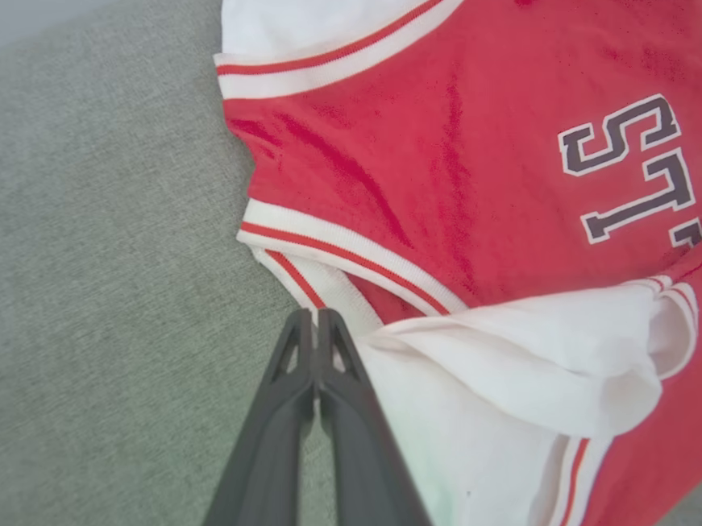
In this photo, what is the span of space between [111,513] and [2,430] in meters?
0.058

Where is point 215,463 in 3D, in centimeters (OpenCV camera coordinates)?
(-5.4, 8.0, 15.5)

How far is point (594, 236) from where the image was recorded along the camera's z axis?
185mm

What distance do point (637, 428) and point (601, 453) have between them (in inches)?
0.80

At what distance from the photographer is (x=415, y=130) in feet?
0.627

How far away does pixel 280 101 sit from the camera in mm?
189

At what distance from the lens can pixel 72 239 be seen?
0.168m

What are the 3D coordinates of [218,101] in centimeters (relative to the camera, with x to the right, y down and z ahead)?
(-6.5, -8.0, 18.9)

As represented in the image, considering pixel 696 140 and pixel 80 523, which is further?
pixel 696 140

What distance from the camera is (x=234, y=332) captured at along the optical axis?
0.540 ft

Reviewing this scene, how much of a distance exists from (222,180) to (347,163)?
0.059 metres

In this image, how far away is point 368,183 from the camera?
0.182m

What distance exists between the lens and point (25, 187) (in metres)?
0.172

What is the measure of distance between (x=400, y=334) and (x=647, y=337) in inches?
4.33

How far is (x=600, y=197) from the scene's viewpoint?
0.190 m

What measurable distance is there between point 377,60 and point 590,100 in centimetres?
10.9

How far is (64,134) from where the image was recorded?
0.588 ft

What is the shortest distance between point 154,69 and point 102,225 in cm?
8.6

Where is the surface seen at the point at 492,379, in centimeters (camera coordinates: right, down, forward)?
(5.2, 4.3, 14.9)
